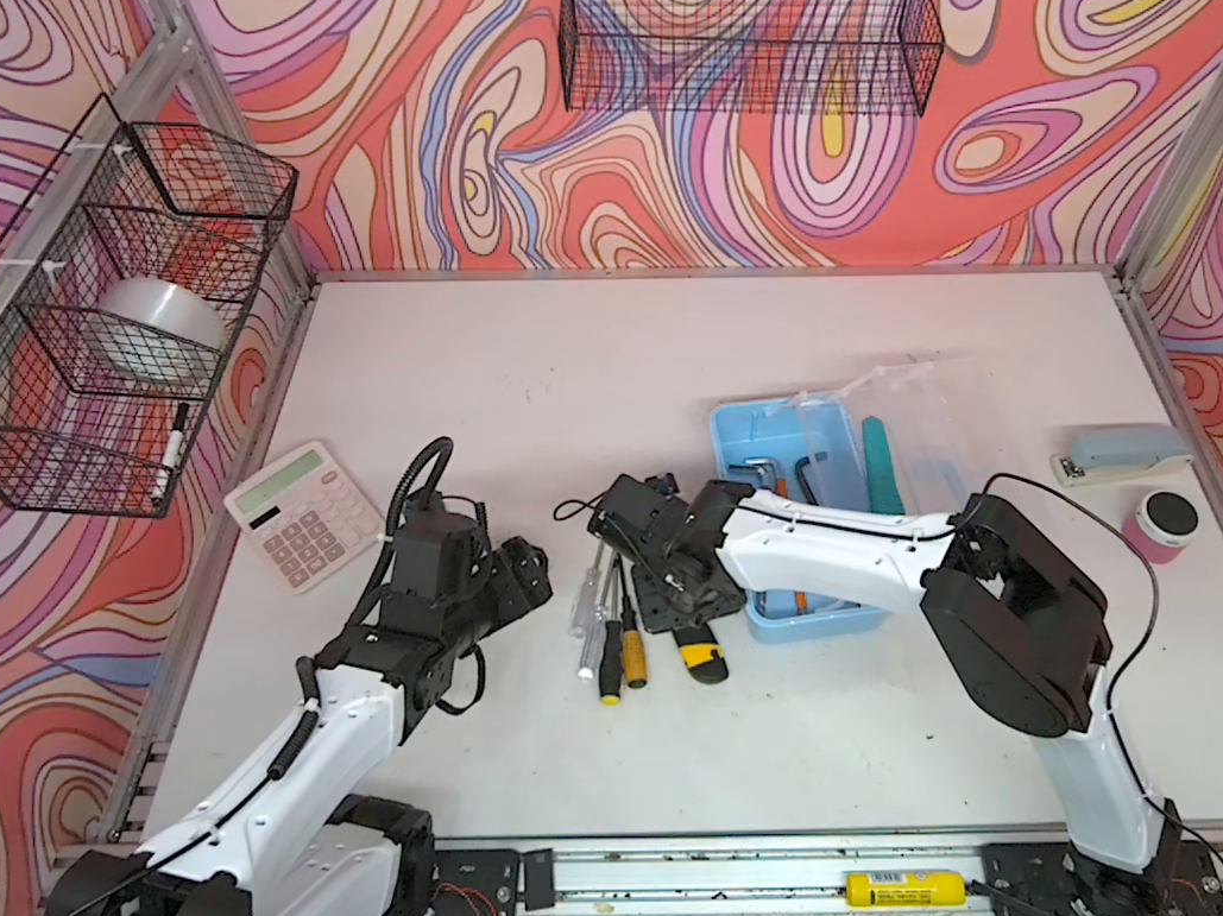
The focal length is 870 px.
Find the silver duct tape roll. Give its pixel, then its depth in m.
(145, 334), 0.707 m
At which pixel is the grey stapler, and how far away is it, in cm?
(1099, 449), 98.6 cm
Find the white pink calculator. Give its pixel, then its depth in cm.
(310, 519), 95.8 cm
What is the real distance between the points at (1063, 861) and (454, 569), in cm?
58.5
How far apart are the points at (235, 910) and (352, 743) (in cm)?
13.9
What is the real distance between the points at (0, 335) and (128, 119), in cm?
27.3
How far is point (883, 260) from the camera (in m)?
1.27
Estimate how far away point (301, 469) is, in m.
0.99
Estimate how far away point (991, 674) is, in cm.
52.0
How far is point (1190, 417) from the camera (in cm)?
114.1
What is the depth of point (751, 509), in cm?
65.8
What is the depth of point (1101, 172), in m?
1.17
